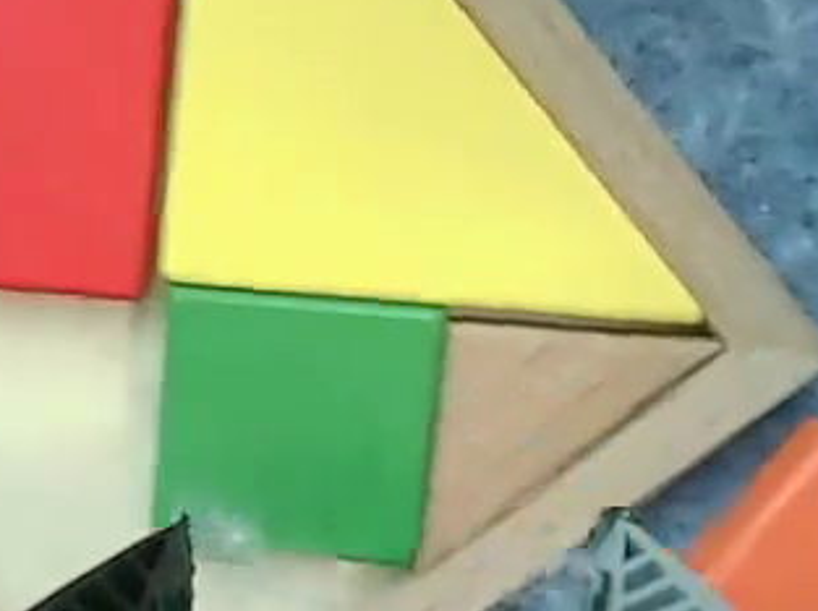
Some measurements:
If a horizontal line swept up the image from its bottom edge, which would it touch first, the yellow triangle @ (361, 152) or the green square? the green square
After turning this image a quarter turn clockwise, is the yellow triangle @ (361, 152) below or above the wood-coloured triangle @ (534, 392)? above
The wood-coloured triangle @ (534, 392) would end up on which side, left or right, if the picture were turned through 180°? left
